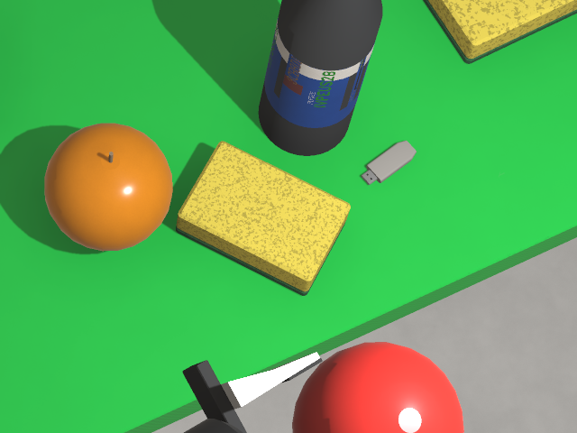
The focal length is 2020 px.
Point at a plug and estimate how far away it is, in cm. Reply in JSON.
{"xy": [389, 162], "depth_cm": 130.1}
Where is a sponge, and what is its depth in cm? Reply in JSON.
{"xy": [262, 217], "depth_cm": 125.1}
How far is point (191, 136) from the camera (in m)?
1.30
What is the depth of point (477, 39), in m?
1.32
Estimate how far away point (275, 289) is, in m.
1.26
